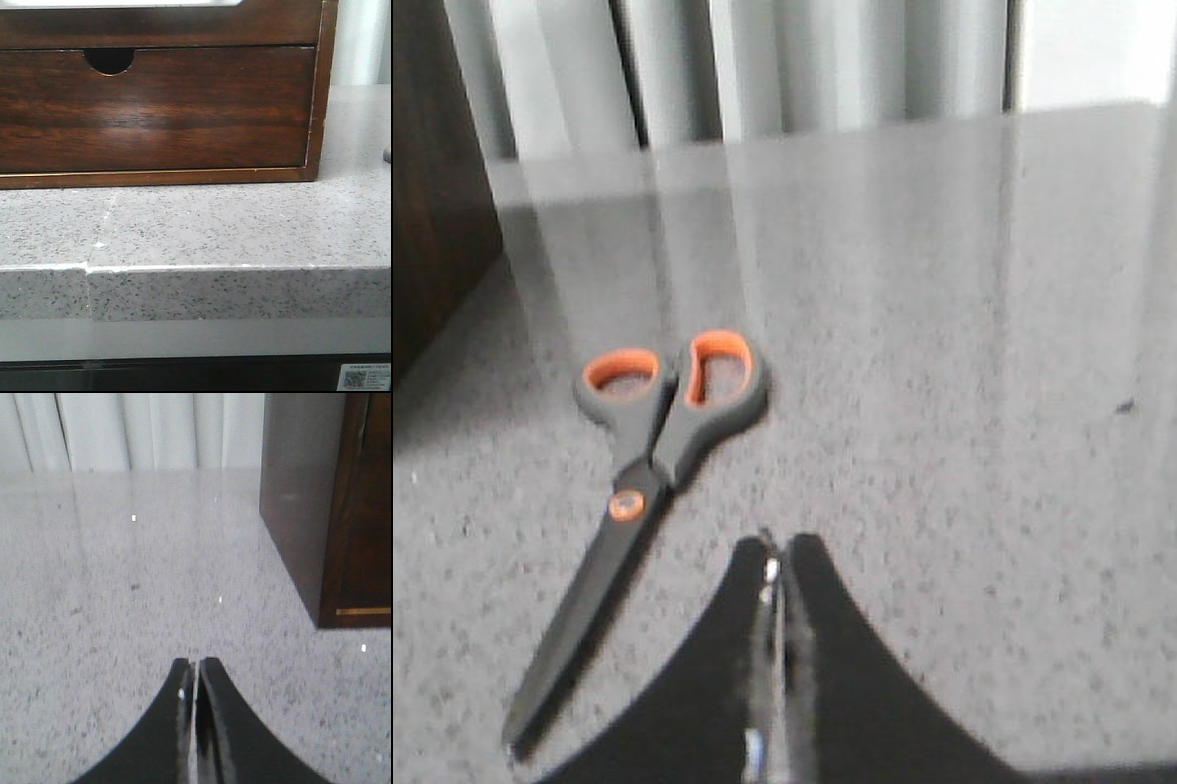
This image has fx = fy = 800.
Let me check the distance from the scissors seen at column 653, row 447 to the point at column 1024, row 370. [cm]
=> 14.7 cm
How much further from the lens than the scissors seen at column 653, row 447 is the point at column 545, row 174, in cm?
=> 39.0 cm
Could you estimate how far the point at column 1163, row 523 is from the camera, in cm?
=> 23.2 cm
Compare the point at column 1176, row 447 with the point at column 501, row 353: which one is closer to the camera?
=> The point at column 1176, row 447
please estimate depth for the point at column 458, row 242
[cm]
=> 42.5 cm
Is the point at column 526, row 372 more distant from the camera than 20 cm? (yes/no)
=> Yes
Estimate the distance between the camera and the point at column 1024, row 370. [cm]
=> 31.5 cm
